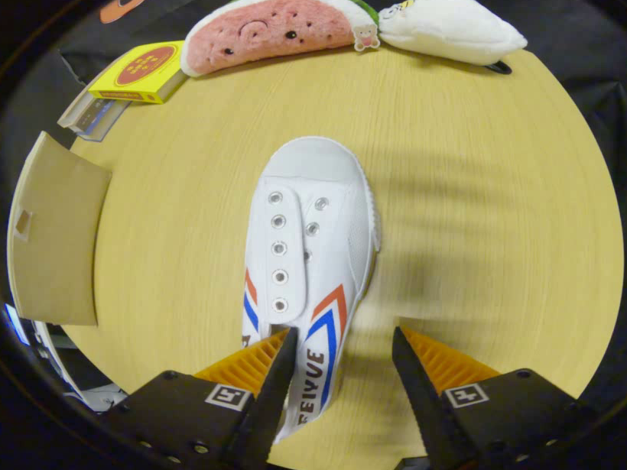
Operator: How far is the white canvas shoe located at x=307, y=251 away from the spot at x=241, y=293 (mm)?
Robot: 82mm
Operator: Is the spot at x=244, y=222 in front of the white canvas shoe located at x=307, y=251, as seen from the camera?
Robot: Nope
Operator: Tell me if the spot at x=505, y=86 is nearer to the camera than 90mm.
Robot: Nope
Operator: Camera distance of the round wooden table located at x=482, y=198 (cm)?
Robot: 16.4cm
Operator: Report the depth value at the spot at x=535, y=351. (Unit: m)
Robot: 0.114m
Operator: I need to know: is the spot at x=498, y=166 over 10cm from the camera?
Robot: Yep
